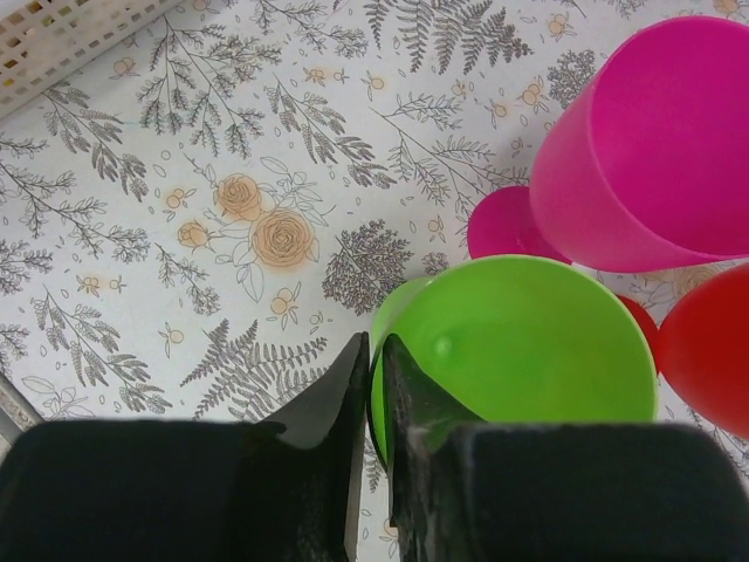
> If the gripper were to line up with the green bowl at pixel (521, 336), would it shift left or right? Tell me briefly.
Confirmed: right.
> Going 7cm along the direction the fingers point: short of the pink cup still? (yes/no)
Yes.
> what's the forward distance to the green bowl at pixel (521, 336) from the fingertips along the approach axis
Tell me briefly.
0.9cm ahead.
